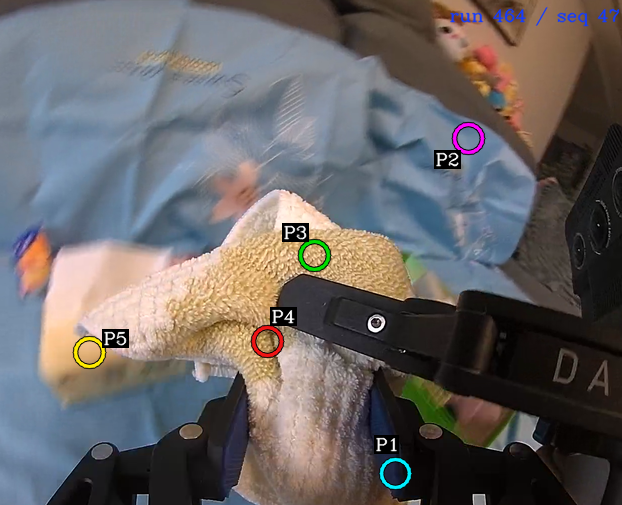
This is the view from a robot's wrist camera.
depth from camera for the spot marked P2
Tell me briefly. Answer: It's about 0.666m away.
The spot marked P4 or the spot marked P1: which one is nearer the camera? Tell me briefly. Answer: The spot marked P1 sits closer.
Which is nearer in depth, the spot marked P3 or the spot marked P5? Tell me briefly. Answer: The closer one is the spot marked P3.
